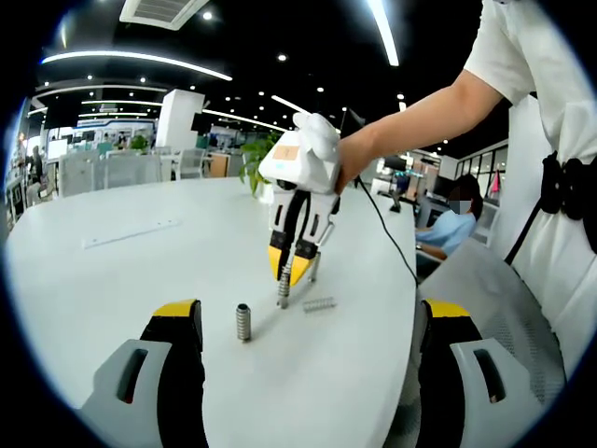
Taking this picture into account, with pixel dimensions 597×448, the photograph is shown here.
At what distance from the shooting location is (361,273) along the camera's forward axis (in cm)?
40.9

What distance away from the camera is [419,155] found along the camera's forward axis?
5.227m

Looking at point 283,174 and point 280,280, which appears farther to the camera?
point 280,280

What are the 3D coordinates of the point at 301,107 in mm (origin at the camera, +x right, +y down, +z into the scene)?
(-166, -3160, 4978)

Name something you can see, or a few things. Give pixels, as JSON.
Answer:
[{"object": "white short sleeve", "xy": [522, 48]}]

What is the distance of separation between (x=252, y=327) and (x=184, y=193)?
73.2 cm

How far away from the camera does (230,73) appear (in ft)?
10.631

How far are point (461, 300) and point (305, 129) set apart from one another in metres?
0.328

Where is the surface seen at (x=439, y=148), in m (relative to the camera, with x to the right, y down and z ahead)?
(4.138, -2.218, 4.920)

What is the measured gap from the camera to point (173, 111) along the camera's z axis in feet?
11.990

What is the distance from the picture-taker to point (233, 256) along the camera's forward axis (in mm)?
380

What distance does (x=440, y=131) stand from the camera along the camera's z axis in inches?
8.26

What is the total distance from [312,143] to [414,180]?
5033 mm

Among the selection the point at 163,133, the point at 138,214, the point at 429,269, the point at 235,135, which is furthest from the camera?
the point at 235,135

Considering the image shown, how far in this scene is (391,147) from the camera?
238mm

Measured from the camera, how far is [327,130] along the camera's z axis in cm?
16.2

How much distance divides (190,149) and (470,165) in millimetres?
6888

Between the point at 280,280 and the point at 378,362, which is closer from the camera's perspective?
the point at 378,362
